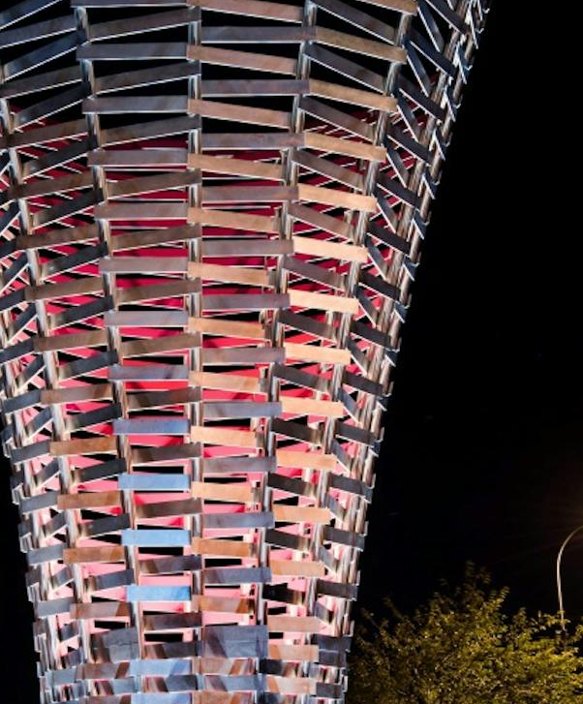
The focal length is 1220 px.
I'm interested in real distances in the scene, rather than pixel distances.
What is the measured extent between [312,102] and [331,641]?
302cm

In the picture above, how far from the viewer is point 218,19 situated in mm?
8777

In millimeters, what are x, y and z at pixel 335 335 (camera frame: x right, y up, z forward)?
(243, 84, 7014)

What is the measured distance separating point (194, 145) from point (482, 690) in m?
14.2

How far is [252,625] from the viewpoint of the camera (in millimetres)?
6581

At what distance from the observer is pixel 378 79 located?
7066mm

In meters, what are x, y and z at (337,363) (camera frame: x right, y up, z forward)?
(0.25, -0.07, 6.96)

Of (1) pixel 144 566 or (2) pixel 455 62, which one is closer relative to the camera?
(1) pixel 144 566

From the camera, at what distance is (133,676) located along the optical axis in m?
6.45

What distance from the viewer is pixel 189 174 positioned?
665 cm

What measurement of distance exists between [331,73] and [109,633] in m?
3.77

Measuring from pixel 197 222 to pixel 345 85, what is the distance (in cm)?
123

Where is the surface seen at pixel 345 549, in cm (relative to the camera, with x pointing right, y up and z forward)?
(32, -116, 710)

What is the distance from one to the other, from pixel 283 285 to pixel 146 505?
142 centimetres

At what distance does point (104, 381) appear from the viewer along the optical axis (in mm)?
7003

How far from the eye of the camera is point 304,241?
6852mm

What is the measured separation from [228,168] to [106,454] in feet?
5.55

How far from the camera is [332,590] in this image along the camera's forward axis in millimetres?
6954

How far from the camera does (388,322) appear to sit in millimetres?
7465
